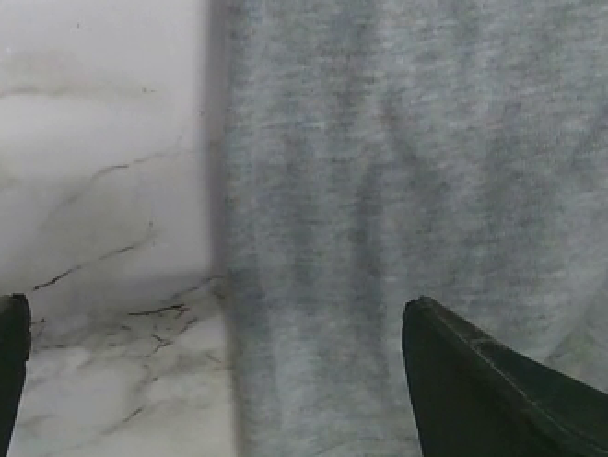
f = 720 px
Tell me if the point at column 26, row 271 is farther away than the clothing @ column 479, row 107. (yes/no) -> No
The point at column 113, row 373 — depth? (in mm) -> Somewhere near 180 millimeters.
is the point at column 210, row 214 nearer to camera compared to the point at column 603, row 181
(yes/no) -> Yes
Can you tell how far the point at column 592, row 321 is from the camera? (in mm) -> 229 millimeters, roughly.
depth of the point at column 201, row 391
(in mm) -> Approximately 192 millimeters.
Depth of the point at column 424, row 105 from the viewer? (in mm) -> 184 millimeters or so.
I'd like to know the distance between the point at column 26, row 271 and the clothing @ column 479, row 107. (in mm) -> 120 millimeters or so.
